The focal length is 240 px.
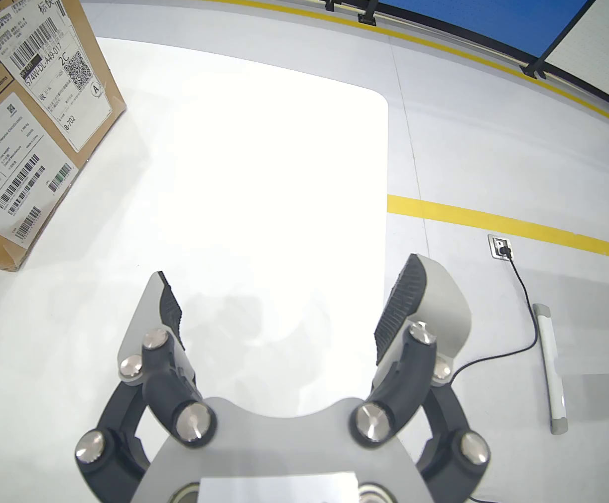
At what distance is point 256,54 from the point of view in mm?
1354

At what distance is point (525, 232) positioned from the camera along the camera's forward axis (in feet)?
3.71

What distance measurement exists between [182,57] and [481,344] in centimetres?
111.5

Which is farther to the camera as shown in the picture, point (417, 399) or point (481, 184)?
point (481, 184)

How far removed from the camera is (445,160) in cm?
123.2

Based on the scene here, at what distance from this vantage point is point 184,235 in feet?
0.76

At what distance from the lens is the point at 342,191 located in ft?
0.91

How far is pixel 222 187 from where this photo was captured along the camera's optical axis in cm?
25.7

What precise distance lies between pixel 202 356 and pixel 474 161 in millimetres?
1574

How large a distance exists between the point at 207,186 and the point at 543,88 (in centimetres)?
281.7

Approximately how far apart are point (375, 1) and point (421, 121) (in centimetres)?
116.7

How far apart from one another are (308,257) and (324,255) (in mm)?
17

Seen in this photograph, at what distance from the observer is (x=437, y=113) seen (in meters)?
1.38

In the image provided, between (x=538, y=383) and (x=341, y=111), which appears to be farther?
(x=538, y=383)

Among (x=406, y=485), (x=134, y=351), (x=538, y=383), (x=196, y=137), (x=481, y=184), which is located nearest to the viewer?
(x=406, y=485)

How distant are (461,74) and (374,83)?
29.75 inches

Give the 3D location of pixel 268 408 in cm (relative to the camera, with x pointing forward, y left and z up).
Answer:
(18.6, 2.7, -12.0)

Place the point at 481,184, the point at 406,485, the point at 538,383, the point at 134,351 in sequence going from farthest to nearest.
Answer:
1. the point at 481,184
2. the point at 538,383
3. the point at 134,351
4. the point at 406,485

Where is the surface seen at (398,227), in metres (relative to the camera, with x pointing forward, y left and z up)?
(1.008, -0.388, 0.099)

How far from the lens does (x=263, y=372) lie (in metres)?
0.20

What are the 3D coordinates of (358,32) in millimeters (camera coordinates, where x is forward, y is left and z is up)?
(1606, -389, 1571)

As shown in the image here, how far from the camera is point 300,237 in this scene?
0.25m

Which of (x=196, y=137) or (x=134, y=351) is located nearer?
(x=134, y=351)
